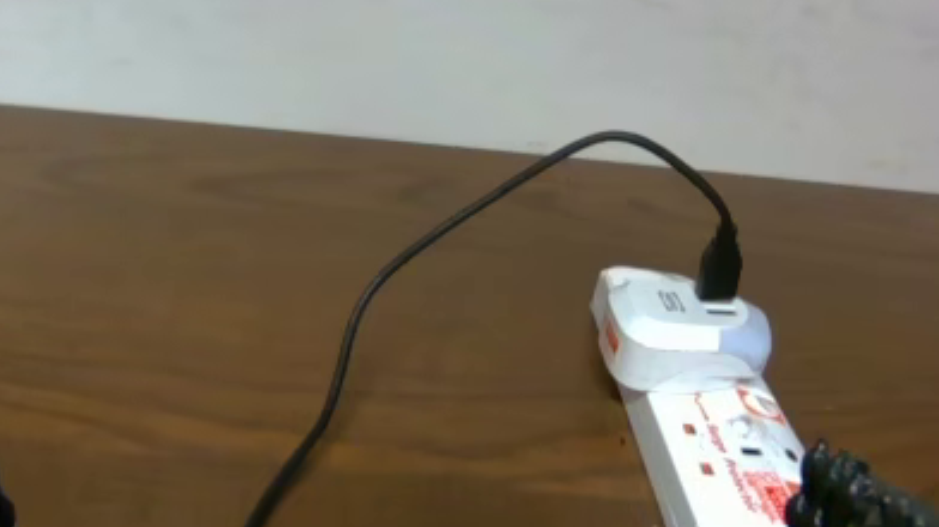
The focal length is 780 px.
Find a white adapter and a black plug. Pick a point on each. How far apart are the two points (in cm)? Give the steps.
White adapter: pixel (681, 346), depth ≈ 33.1 cm
Black plug: pixel (719, 257), depth ≈ 33.9 cm
Gap in the image plane ≈ 4.3 cm
Depth gap = 33.9 - 33.1 = 0.8 cm
Total distance = √(gap in the image plane² + depth gap²) = √(4.3² + 0.8²) = 4.4 cm
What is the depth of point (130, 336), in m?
0.38
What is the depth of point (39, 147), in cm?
55.5
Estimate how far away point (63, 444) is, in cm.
32.0
